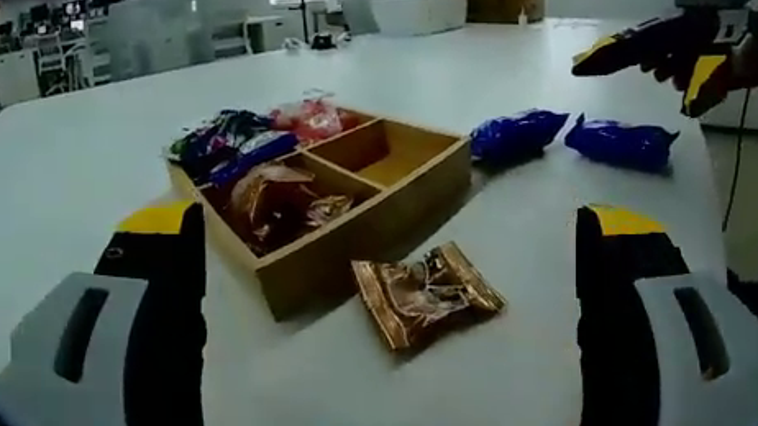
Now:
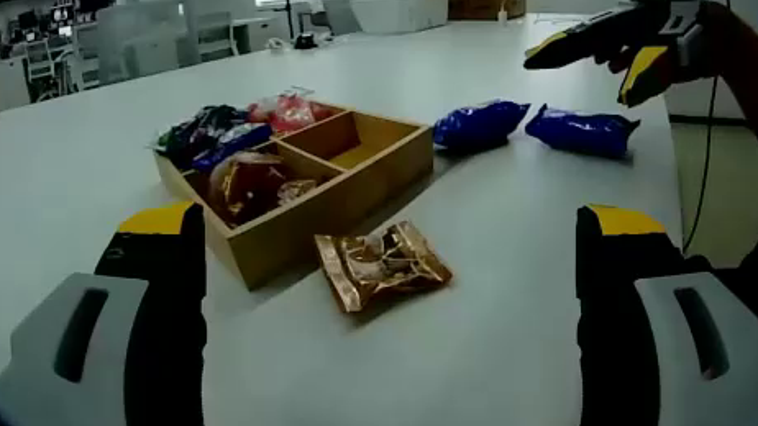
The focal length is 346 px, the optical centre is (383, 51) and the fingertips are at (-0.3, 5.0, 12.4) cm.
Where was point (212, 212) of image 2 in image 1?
[232, 231]
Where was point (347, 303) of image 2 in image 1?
[391, 339]
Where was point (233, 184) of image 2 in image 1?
[259, 204]
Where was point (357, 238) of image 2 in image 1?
[399, 263]
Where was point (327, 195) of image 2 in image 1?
[364, 216]
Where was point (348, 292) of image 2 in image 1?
[392, 325]
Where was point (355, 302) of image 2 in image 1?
[401, 337]
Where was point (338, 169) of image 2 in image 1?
[375, 186]
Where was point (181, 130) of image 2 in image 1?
[196, 137]
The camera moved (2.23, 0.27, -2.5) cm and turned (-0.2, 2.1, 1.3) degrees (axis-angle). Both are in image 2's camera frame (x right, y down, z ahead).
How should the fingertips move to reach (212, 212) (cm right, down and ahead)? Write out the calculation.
In image 1: (232, 231)
Lens distortion: too large to triangulate
Depth by eye: about 18.4 cm
Right of the camera: about -11.0 cm
Down from the camera: about 10.3 cm
From the fingertips = (right, down, depth) - fingertips = (-11.0, 10.3, 18.4) - (-0.3, 5.0, 12.4) = (-10.7, 5.3, 6.0) cm
Is that point where the fingertips would close? no
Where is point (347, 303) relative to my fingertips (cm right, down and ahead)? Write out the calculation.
In image 1: (391, 339)
Lens distortion: too large to triangulate
Depth by eye: about 14.7 cm
Right of the camera: about -1.9 cm
Down from the camera: about 13.5 cm
From the fingertips = (right, down, depth) - fingertips = (-1.9, 13.5, 14.7) - (-0.3, 5.0, 12.4) = (-1.6, 8.5, 2.3) cm
Is that point where the fingertips would close? no
